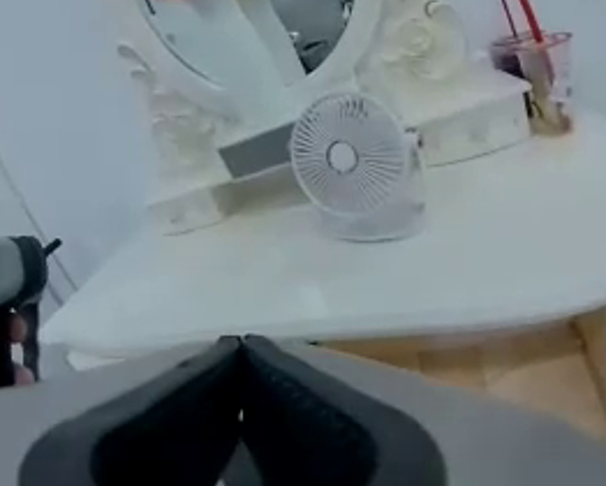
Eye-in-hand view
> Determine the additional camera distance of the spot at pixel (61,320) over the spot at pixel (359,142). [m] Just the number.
0.18
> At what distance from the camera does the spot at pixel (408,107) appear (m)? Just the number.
0.55
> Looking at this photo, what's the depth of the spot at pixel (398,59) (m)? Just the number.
0.56
